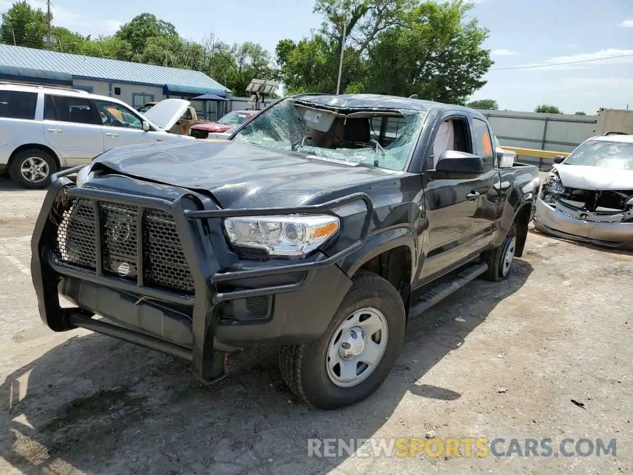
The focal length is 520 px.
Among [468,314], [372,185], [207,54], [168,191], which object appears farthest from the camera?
[207,54]

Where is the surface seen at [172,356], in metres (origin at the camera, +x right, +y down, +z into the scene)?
(-0.73, 0.60, 2.61)

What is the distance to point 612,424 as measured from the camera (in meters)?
3.23

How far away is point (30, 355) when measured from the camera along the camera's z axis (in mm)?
3506

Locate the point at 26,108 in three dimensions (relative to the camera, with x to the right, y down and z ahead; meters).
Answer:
(-5.20, -2.32, 9.27)

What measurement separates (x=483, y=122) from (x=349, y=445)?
358 centimetres

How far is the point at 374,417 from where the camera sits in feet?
10.1

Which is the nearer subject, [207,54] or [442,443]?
[442,443]

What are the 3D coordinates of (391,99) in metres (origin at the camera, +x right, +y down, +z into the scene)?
(0.62, -1.15, 4.30)

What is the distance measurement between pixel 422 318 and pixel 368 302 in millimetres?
1939

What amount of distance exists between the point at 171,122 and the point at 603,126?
776 inches

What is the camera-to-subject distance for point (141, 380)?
328 cm

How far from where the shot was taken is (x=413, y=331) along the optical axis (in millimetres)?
4453

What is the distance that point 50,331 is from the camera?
389 cm

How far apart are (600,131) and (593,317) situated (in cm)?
2031

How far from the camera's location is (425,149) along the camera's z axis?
12.2 ft

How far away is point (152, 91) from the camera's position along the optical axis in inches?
1332

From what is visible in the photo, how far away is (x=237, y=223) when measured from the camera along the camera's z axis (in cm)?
253

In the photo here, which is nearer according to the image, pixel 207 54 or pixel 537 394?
pixel 537 394

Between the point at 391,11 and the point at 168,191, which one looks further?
the point at 391,11

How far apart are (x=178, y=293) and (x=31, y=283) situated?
2.97 metres

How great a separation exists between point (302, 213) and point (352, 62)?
40.2 meters

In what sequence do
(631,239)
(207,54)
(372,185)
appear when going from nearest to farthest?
(372,185) → (631,239) → (207,54)
